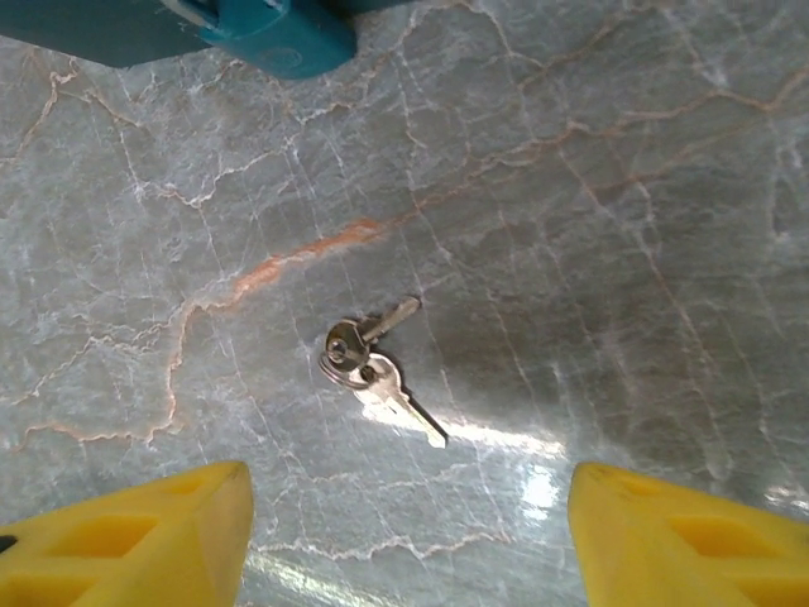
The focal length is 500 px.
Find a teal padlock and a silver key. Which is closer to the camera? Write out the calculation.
Teal padlock: pixel (291, 38), depth ≈ 10.4 cm
Silver key: pixel (383, 391), depth ≈ 12.9 cm
Depths: 10.4 < 12.9
Closer to the camera: teal padlock
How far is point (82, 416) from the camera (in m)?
0.19
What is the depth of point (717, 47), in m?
0.09
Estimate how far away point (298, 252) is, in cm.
13.5
